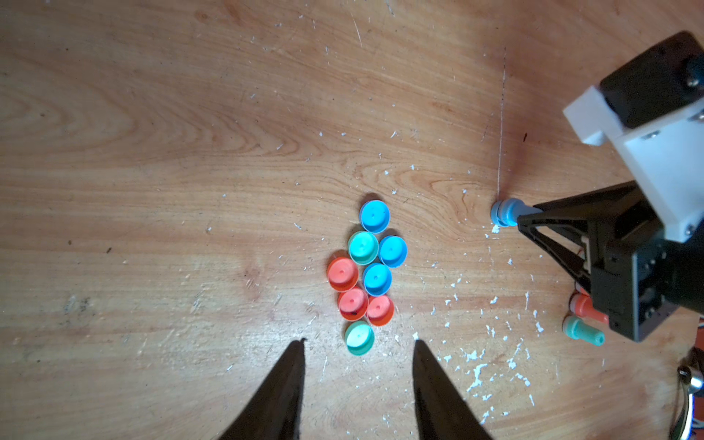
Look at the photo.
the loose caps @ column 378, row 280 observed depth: 0.22 meters
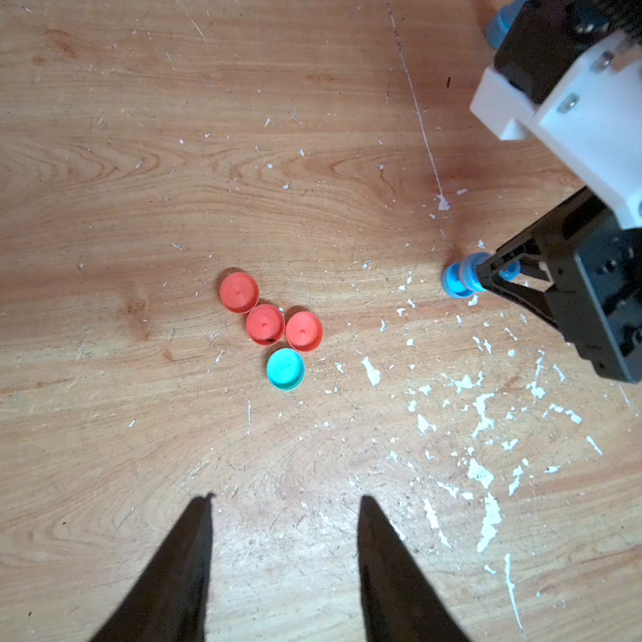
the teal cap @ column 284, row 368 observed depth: 0.25 meters
